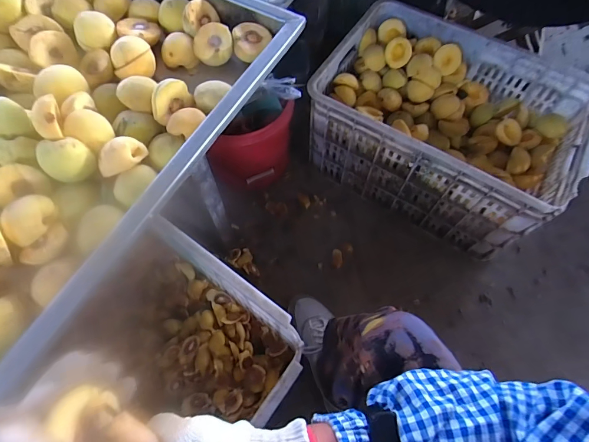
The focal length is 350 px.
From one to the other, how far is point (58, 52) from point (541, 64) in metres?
0.902

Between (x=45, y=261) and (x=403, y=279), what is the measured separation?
688mm

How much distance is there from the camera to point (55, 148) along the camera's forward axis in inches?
15.80

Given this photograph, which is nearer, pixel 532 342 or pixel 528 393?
pixel 528 393

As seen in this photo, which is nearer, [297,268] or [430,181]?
[430,181]

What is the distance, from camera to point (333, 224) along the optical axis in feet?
2.862

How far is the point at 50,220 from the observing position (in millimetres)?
407

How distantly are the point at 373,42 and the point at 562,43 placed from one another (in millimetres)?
744

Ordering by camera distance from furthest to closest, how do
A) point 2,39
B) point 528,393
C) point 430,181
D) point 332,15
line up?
1. point 332,15
2. point 430,181
3. point 2,39
4. point 528,393

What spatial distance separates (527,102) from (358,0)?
0.551m

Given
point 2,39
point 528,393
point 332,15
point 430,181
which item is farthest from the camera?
point 332,15

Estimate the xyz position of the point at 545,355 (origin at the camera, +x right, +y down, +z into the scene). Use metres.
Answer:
(0.567, 0.304, 0.797)

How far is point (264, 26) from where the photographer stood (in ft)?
1.766

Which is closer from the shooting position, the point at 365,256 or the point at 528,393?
the point at 528,393

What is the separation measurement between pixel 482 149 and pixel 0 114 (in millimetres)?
863

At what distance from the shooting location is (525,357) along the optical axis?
77.2cm

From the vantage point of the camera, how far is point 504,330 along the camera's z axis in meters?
0.787

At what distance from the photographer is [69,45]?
1.685ft

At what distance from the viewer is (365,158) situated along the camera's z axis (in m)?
0.781

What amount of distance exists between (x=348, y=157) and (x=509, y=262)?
47.3cm

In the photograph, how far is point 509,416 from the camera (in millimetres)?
270

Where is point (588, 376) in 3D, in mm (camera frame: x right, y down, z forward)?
(650, 345, 779)

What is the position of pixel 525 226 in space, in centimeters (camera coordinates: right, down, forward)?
(44.5, 0.9, 67.3)
